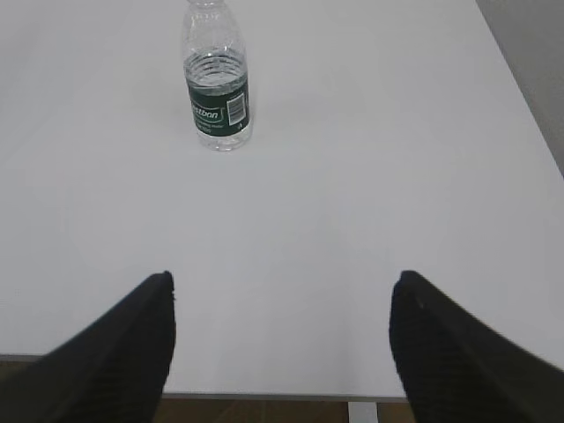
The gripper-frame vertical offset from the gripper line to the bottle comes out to 2.7 centimeters up.
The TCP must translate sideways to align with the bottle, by 5.2 centimeters to the left.
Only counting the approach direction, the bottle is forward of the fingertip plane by 29.9 centimeters.
